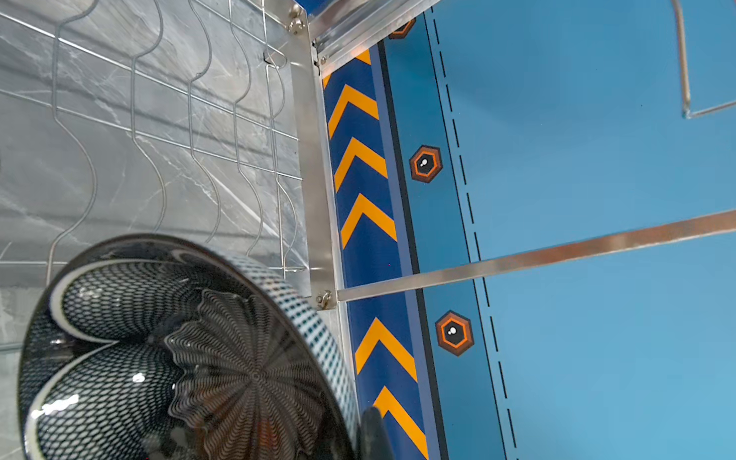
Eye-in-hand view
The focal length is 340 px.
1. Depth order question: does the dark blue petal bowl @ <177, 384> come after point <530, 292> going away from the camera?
no
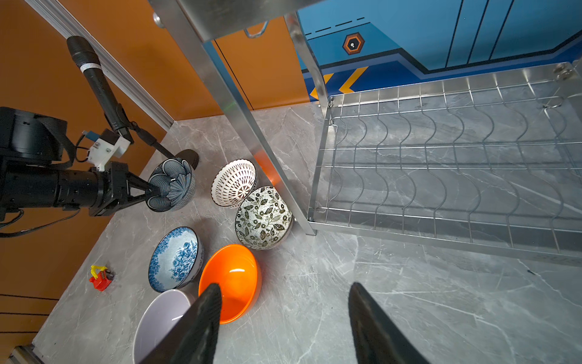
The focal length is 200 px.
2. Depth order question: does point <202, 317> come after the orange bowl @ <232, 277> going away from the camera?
no
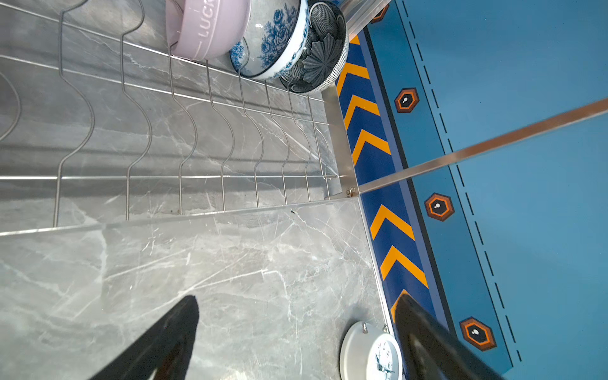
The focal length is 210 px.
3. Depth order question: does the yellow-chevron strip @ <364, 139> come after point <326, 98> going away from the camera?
yes
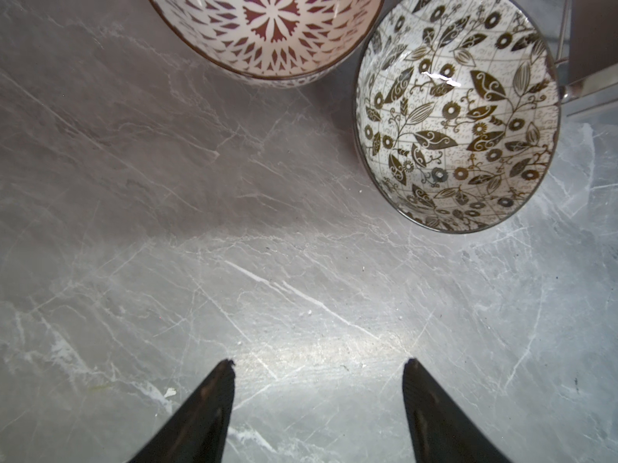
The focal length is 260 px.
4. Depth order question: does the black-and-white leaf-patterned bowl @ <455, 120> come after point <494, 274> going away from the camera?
no
